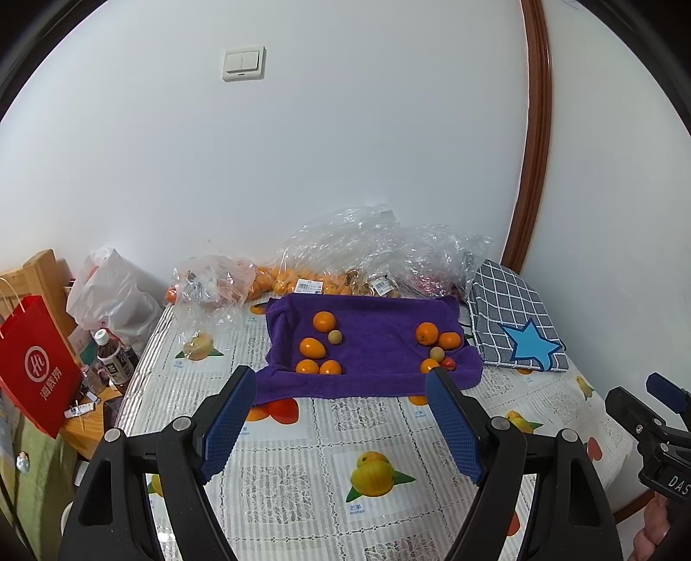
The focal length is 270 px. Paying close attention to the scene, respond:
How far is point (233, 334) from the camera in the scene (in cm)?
45.4

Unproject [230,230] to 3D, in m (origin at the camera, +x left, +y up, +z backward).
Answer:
(0.263, 0.162, -0.580)

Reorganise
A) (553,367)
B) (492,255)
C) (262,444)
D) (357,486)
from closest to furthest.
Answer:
(357,486), (262,444), (553,367), (492,255)

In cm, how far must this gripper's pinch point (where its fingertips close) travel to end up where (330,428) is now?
23.5

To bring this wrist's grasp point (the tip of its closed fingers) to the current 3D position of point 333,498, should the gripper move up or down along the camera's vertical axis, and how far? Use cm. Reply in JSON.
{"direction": "down", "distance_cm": 18.9}

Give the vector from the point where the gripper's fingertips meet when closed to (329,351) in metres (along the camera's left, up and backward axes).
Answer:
(0.019, -0.053, -0.311)

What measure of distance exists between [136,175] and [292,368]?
0.585 meters

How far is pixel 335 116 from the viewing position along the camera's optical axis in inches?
19.18

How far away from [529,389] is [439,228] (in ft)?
1.193

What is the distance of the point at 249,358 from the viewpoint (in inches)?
16.25

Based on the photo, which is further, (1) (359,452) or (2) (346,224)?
(2) (346,224)

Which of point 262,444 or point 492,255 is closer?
point 262,444

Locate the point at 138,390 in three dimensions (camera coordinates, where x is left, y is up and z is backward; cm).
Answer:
(32.3, -14.6, -31.3)

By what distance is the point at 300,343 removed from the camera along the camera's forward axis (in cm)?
41.7

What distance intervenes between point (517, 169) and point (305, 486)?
91.7 centimetres

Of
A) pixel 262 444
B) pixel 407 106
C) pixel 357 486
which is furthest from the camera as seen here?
pixel 407 106

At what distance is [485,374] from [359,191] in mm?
479

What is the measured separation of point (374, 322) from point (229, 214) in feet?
1.337

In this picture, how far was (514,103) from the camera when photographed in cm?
49.2

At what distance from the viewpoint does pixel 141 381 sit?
0.329 metres

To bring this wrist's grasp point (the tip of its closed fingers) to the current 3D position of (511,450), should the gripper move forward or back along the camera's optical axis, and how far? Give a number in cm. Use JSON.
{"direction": "back", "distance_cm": 7.2}

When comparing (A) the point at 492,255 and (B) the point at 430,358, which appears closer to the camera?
(B) the point at 430,358

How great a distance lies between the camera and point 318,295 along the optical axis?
1.723 feet

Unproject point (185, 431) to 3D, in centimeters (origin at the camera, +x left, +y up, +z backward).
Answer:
(5.0, -4.3, -6.7)

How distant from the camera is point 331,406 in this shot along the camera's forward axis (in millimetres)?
353

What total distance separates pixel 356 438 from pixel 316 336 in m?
0.204

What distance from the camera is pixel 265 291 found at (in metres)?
0.579
